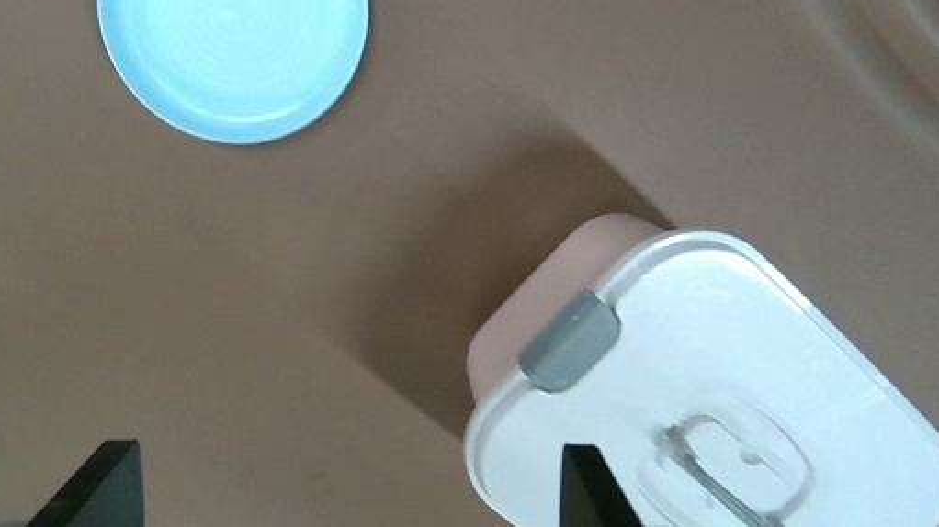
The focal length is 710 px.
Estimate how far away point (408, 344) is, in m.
0.60
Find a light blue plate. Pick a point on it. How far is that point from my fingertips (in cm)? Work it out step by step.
Where the fingertips would meet: pixel (350, 482), depth ≈ 16.4 cm
Light blue plate: pixel (232, 2), depth ≈ 50.5 cm
Forward = object depth - fingertip depth = 50.5 - 16.4 = 34.1 cm
Right of the fingertips ≈ -10.5 cm
Down from the fingertips ≈ -21.2 cm
Straight-line distance = √(forward² + right² + down²) = √(34.1² + (-10.5)² + (-21.2)²) = 41.5 cm
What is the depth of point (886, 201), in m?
0.60
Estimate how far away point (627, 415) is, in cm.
45.4
